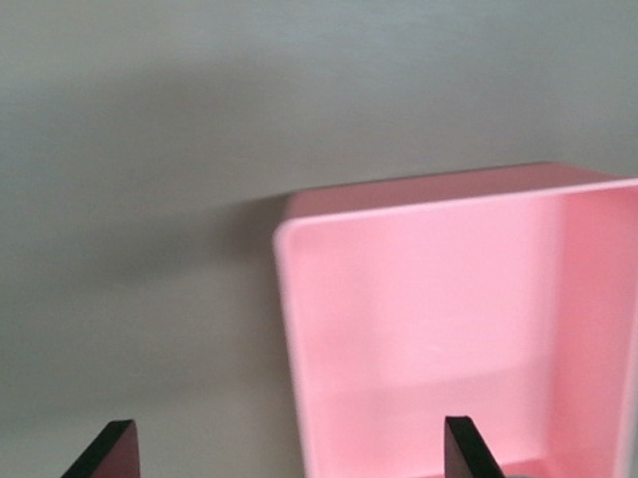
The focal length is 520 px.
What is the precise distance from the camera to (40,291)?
1.353 feet

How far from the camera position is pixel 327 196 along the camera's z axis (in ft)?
1.221

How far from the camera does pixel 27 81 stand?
0.361 metres

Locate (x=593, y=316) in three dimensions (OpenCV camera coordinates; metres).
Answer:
(0.219, 0.062, 0.409)

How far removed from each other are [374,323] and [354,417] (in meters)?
0.099

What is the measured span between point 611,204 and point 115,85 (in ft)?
1.194

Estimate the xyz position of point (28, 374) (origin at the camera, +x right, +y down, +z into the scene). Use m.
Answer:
(-0.244, 0.114, 0.436)

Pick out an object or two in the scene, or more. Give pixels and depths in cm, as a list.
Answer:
- pink bin (457, 317): 45.1 cm

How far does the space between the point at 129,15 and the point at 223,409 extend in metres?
0.326

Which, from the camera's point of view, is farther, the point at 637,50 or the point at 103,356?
the point at 103,356

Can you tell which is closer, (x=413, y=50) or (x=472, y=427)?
(x=472, y=427)

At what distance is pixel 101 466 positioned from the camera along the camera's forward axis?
12.4cm

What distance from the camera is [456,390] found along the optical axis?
477 millimetres

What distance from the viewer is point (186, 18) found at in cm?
35.6

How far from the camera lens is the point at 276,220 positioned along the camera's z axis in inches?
16.08

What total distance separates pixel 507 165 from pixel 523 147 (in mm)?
18

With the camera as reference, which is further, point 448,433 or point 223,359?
point 223,359

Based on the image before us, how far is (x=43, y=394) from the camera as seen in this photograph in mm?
443
